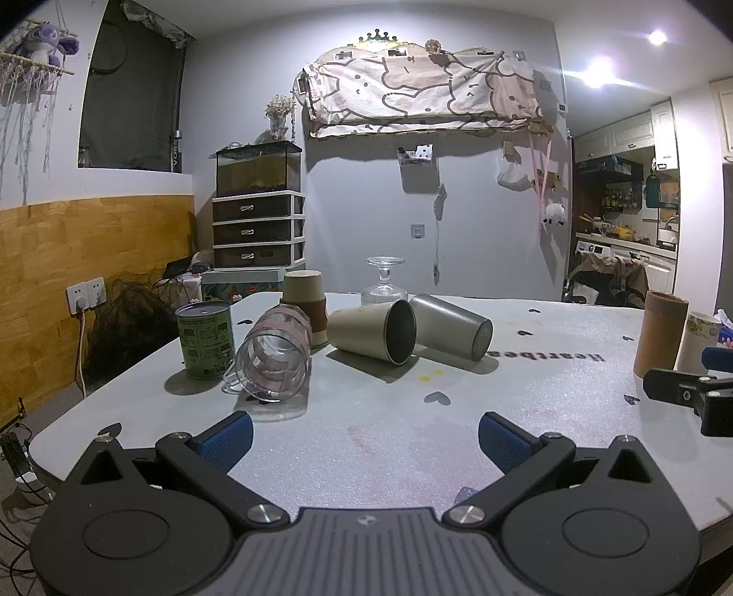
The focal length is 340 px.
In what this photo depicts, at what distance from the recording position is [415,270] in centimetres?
135.5

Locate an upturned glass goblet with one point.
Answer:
(385, 284)

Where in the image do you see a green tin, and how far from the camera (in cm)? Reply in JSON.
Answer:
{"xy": [205, 339], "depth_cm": 37.1}

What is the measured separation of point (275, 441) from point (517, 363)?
1.058 ft

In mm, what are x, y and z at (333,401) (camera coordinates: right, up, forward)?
(-34, -69, 351)

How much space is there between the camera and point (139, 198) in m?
0.992

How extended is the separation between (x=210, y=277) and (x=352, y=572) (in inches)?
50.09

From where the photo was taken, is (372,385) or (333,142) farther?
(333,142)

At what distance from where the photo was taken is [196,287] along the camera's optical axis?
1.141 m

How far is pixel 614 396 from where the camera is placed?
0.330 metres

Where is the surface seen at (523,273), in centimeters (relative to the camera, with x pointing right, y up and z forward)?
(65.0, 25.6, 129.0)

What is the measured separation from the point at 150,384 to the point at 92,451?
0.354 m

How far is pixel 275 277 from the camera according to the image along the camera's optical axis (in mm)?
1130

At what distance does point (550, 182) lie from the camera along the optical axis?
1.137 meters

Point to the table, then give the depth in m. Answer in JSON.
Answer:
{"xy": [527, 404], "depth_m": 0.334}

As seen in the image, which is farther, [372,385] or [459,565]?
[372,385]

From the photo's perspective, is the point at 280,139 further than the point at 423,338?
Yes

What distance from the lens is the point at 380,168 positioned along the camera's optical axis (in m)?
1.232

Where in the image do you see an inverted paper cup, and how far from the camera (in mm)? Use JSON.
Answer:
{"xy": [303, 298], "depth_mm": 467}

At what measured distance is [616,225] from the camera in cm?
263.6

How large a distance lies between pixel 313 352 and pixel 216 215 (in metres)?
0.958
